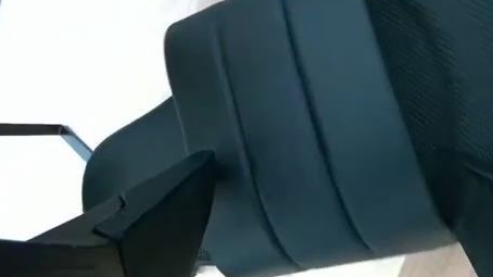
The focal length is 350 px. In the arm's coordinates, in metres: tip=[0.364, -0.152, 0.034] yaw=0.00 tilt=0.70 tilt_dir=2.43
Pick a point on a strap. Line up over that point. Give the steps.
Strap: at (210, 135)
Spot straight below the gripper: (321, 160)
Error right in the picture ≈ -0.032 m
Error up in the picture ≈ 0.008 m
Picture right, in the arm's axes = (cos(yaw), sin(yaw)) = (cos(0.00), sin(0.00)) = (1.000, 0.000)
Picture up, in the arm's axes = (-sin(yaw), cos(yaw)) = (0.000, 1.000)
Move = error right * picture right + error up * picture up = -0.032 * (1.000, 0.000) + 0.008 * (0.000, 1.000) = (-0.032, 0.008) m
Target = tip + move = (0.364, -0.152) + (-0.032, 0.008) = (0.332, -0.144) m
Distance to move = sqrt((-0.032)^2 + 0.008^2) = 0.033 m
Lined up already (within 0.02 m)? 0.033 >= 0.02, so no
